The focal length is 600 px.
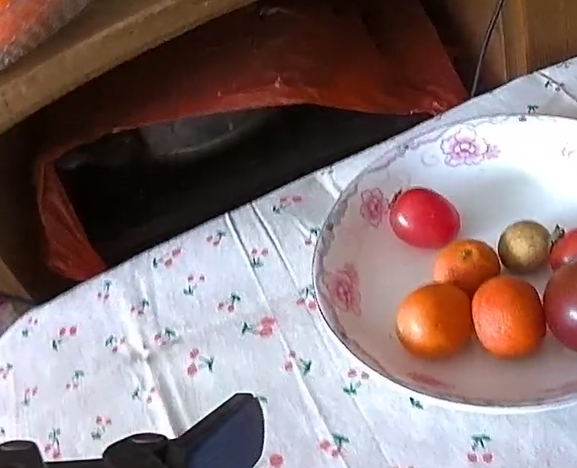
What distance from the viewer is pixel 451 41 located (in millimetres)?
518

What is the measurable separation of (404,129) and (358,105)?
0.136 ft

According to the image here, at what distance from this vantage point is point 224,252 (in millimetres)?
336

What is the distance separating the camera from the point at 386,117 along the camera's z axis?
433mm

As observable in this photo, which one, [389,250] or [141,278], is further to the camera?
[141,278]

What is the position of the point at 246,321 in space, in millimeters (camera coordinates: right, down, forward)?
(-22, 43, 300)

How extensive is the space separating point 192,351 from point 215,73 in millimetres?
203

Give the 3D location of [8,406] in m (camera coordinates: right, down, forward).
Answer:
(-0.165, 0.093, 0.308)

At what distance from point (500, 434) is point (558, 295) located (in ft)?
0.199

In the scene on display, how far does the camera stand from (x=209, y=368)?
0.286 metres

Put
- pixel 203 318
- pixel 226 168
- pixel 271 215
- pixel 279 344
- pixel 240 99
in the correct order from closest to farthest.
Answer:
pixel 279 344 → pixel 203 318 → pixel 271 215 → pixel 240 99 → pixel 226 168

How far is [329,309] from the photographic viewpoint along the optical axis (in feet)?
0.825

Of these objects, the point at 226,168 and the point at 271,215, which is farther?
the point at 226,168

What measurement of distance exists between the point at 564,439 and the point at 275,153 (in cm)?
30.1

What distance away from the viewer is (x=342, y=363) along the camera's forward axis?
0.875 ft

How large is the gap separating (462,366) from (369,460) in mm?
54

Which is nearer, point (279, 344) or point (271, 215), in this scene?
point (279, 344)

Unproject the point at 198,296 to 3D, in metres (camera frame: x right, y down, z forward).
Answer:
(-0.049, 0.033, 0.322)

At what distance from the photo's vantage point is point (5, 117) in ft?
0.995

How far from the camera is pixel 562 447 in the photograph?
203mm

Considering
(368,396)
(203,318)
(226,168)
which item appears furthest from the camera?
(226,168)

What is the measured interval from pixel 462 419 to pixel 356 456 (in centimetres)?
4.6

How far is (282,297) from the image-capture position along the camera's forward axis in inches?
11.94
